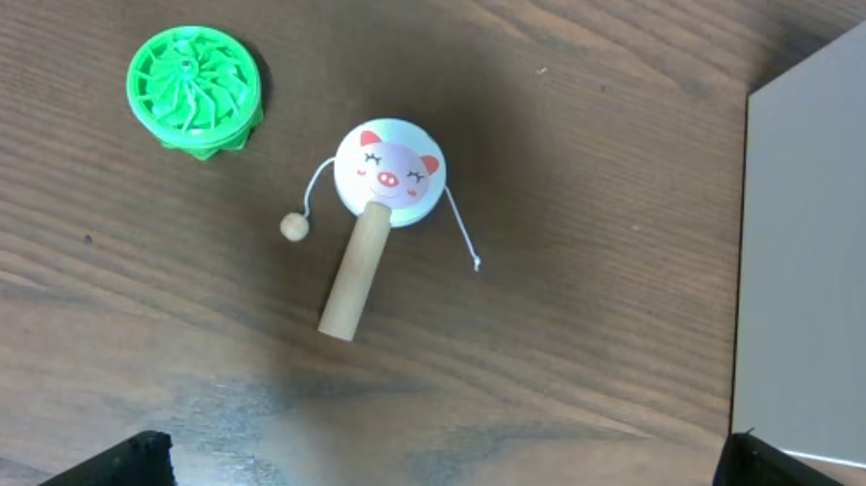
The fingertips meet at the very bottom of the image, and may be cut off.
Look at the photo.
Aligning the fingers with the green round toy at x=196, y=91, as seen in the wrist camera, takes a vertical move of 1.4 inches up.
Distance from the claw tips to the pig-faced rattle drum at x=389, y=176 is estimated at 6.8 inches.
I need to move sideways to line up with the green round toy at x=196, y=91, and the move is 3.8 inches to the left.
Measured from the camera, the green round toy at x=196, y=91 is 8.9 inches away.
